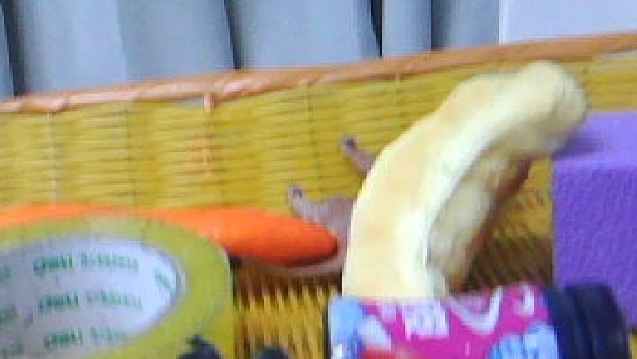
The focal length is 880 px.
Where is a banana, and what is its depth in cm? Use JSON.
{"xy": [429, 198], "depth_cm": 32.0}
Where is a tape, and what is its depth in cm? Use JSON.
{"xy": [24, 345], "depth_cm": 32.0}
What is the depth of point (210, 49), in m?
0.624
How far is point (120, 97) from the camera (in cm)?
43.8
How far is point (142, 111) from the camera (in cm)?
43.6
